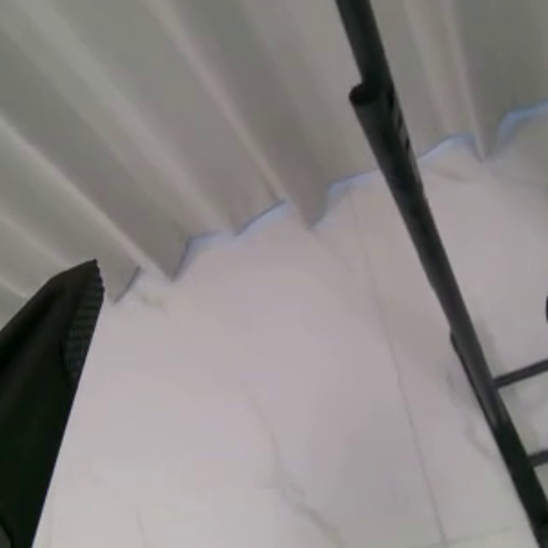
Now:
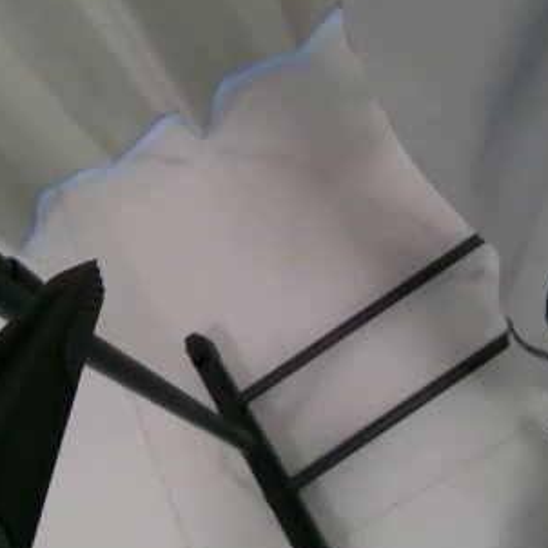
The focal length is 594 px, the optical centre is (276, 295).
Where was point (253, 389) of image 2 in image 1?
[504, 378]
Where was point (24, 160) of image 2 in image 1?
[330, 156]
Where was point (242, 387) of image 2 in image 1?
[494, 375]
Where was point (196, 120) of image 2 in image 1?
[483, 142]
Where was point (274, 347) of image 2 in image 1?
[528, 348]
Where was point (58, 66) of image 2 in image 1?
hidden
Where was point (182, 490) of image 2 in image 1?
[430, 444]
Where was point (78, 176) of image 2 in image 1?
[366, 176]
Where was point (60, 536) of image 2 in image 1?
[323, 455]
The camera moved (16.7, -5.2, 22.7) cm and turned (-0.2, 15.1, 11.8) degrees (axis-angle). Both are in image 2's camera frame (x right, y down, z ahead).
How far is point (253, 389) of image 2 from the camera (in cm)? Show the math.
Match in image 1: (504, 378)
Lens distortion: small
Without the rotation = (504, 378) rotated by (0.2, -15.1, -11.8) degrees = (349, 341)
Shift in x = 349 - 253 = 96 px
Pixels from centre = 349 - 276 = 73 px
Depth = (focal length * move right - pixels from centre * move ahead) / shift = (594 * 16.7 - 73 * 22.7) / 96 = (9919.8 - 1657.1) / 96 = 8262.7 / 96 = 86.1 cm
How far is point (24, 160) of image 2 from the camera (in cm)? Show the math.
Match in image 1: (330, 156)
Lens distortion: small
Without the rotation = (330, 156) rotated by (0.2, -15.1, -11.8) degrees = (143, 159)
Shift in x = 143 - 24 = 119 px
Pixels from centre = 143 - 276 = -133 px
Depth = (focal length * move right - pixels from centre * move ahead) / shift = (594 * 16.7 - (-133) * 22.7) / 119 = (9919.8 - (-3019.1)) / 119 = 12938.9 / 119 = 108.7 cm
